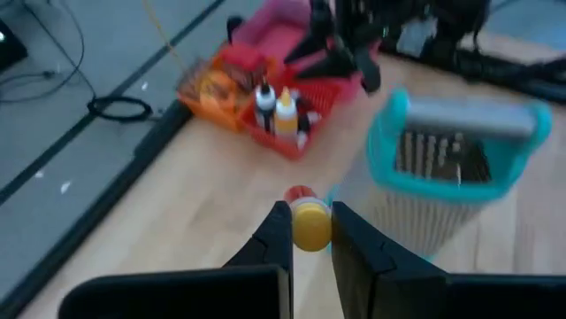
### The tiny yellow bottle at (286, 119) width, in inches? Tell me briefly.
Measured across, the tiny yellow bottle at (286, 119) comes to 1.2 inches.

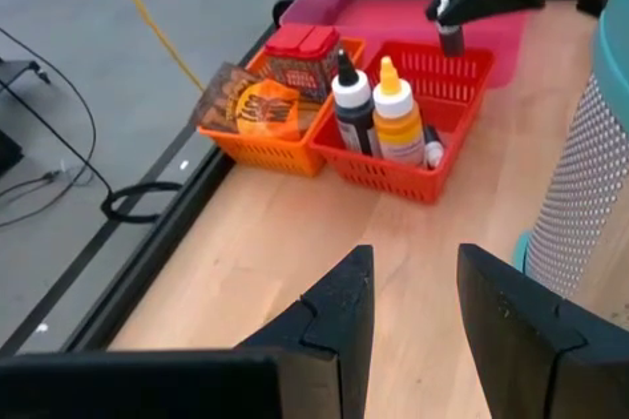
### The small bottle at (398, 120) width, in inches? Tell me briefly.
Measured across, the small bottle at (398, 120) comes to 1.3 inches.

